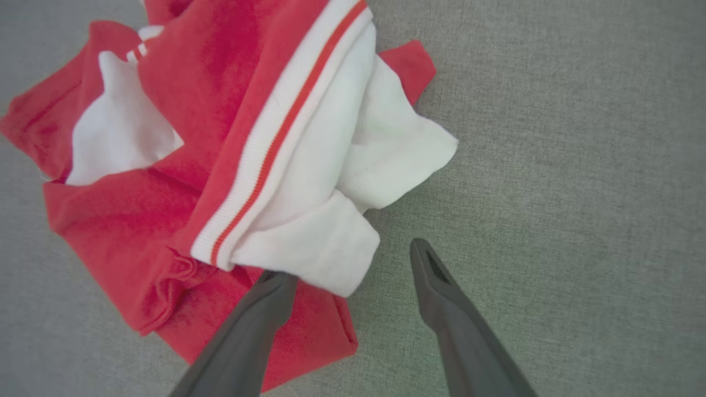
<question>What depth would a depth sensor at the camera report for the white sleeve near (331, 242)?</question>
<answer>Looking through the camera, the white sleeve near (331, 242) is about 9.9 centimetres away.</answer>
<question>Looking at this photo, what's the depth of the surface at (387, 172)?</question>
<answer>Relative to the camera, the surface at (387, 172) sits at a depth of 11.8 centimetres.</answer>
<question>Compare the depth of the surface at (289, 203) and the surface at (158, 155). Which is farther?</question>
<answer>When the surface at (289, 203) and the surface at (158, 155) are compared by camera distance, the farther is the surface at (158, 155).</answer>
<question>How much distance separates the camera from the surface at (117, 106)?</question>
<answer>The surface at (117, 106) lies at roughly 13.1 centimetres from the camera.</answer>
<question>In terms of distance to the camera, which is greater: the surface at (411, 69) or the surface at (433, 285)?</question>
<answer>Ranking the surface at (411, 69) and the surface at (433, 285) by depth, the farther comes out as the surface at (411, 69).</answer>
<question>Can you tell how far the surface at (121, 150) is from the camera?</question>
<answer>The surface at (121, 150) is at a depth of 13.4 centimetres.</answer>
